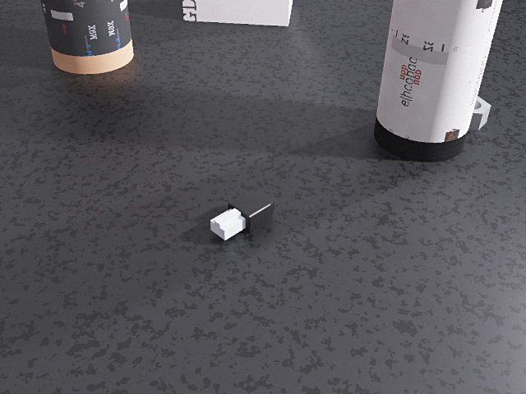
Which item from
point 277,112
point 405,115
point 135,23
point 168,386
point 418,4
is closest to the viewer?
point 168,386

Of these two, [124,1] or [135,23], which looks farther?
[135,23]

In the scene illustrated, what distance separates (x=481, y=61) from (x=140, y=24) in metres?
0.33

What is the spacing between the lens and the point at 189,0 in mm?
548

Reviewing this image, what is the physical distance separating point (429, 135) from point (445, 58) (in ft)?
0.17

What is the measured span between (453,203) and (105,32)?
287 mm

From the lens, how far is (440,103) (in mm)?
356

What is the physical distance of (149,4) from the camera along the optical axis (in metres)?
0.59

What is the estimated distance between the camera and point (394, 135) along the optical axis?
0.38 metres

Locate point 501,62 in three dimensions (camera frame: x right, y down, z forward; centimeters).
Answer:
(20.0, -11.3, 50.1)

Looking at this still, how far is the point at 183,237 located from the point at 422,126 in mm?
161

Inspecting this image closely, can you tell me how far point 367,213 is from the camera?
340mm

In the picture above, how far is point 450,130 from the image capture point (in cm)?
37.0

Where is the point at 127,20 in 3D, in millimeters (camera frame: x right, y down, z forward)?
(-108, -141, 477)

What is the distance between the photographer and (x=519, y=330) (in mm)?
275

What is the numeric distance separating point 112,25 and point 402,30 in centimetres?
23.0

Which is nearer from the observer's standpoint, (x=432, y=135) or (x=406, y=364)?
(x=406, y=364)

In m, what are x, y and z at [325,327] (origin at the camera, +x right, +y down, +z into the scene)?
(0.029, 0.060, 0.274)

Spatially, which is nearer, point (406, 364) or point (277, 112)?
point (406, 364)

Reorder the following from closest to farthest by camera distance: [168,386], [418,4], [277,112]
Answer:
[168,386] < [418,4] < [277,112]

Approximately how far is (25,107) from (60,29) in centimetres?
7.0

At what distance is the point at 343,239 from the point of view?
1.059ft

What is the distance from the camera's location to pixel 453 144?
0.38 metres
